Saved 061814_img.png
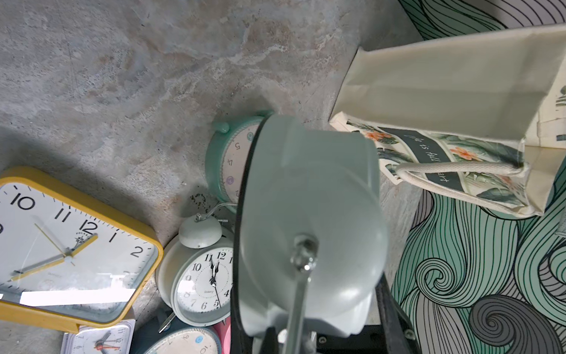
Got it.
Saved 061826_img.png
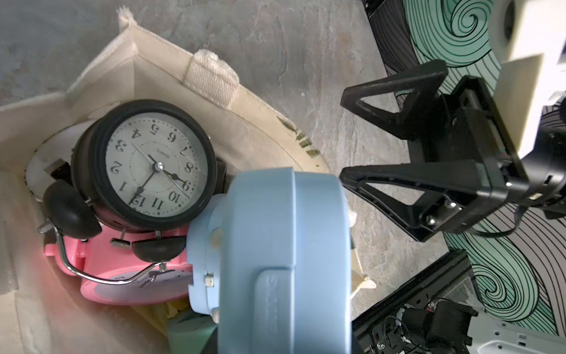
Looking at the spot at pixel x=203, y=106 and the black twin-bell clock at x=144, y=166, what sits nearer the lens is the black twin-bell clock at x=144, y=166.
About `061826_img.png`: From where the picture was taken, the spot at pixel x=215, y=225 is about 18.3 centimetres away.
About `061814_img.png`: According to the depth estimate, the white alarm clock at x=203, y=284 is 30.4 centimetres from the camera.
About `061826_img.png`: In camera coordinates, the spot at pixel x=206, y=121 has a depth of 24.8 centimetres.
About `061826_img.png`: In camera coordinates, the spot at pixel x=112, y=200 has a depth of 14.6 centimetres.
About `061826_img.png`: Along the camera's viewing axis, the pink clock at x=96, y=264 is 19.0 centimetres out.
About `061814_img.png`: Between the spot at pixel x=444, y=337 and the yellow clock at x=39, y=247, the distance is 88.3 centimetres.
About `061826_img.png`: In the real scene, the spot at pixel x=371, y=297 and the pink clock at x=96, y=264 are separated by 50.4 centimetres, point to point.
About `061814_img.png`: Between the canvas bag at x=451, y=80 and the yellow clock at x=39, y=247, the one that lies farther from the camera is the canvas bag.
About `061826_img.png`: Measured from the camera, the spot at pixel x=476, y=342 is 39.4 centimetres away.
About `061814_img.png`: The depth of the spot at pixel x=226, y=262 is 31.6 centimetres.
